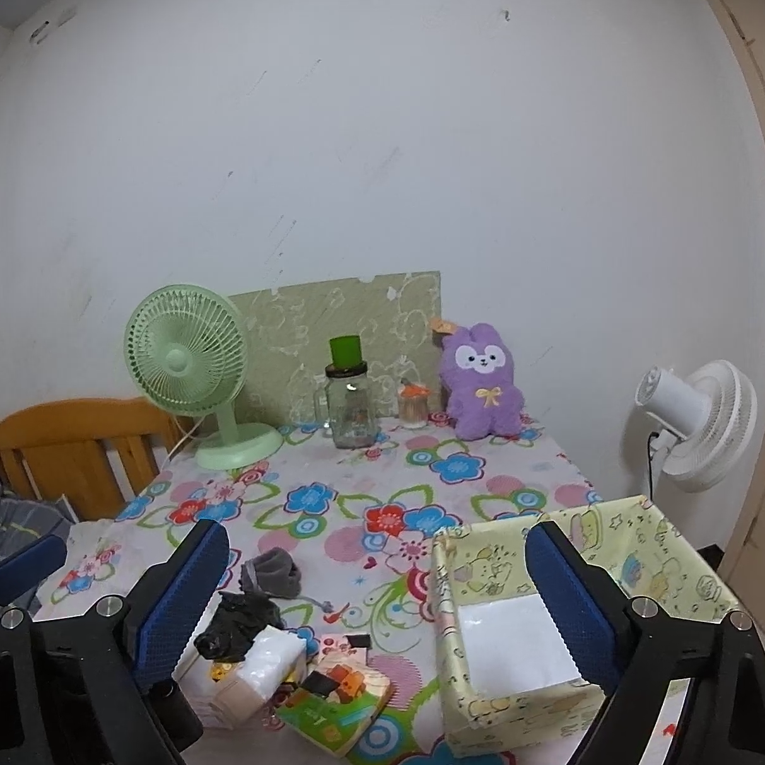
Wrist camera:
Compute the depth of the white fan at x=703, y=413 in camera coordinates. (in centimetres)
Looks like 57.7 centimetres.
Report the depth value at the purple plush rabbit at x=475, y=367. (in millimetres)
It's about 661 millimetres away.
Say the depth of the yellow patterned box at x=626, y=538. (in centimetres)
I'd estimate 28.6 centimetres.
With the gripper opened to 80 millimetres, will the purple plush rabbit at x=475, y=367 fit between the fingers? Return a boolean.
false
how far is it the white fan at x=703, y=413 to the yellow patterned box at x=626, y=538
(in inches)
Estimated: 21.0 inches.
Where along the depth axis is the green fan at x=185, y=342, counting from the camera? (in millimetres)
Maybe 525 millimetres.
